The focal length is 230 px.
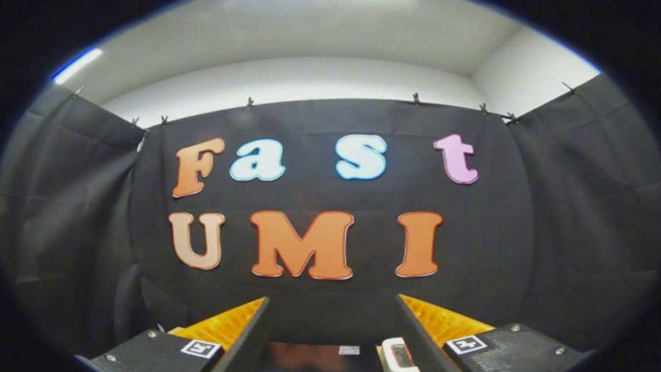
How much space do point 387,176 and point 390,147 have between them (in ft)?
0.53

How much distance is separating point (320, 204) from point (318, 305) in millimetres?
467

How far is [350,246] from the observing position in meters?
0.88

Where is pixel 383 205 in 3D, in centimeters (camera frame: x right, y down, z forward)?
(21.7, 8.8, 93.4)

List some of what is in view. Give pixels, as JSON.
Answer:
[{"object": "small white container", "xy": [401, 364]}]

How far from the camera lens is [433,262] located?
85.8 cm

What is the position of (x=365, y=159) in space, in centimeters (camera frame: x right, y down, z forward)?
(14.9, -13.6, 100.6)

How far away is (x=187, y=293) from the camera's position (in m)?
0.85

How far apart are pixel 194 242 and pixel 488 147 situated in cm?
154.7

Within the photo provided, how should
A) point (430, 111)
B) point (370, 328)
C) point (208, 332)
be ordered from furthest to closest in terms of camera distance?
point (430, 111) > point (370, 328) > point (208, 332)

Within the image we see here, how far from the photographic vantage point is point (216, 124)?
3.571 feet

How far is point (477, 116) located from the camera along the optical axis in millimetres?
1094

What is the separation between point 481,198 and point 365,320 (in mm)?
817

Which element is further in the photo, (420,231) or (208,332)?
(420,231)

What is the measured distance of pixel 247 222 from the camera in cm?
92.2

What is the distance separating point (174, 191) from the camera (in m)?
0.97

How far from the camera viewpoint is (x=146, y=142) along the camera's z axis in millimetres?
1061
